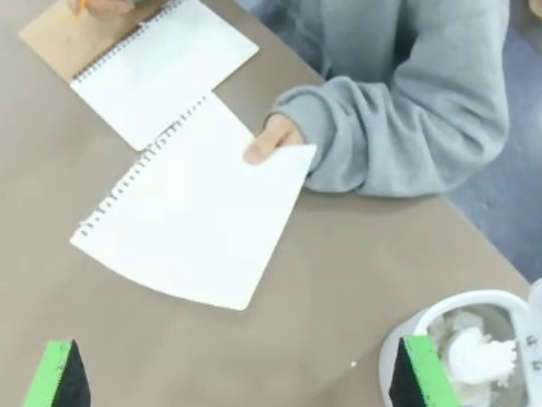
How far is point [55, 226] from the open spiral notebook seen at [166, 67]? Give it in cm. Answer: roughly 24.6 cm
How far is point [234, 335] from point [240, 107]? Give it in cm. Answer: roughly 27.5 cm
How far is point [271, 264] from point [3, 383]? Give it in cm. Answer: roughly 33.3 cm
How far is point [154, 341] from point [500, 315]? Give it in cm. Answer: roughly 35.3 cm
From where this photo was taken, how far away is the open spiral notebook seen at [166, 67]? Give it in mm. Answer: roughly 686 mm
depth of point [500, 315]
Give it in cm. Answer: roughly 46.7 cm
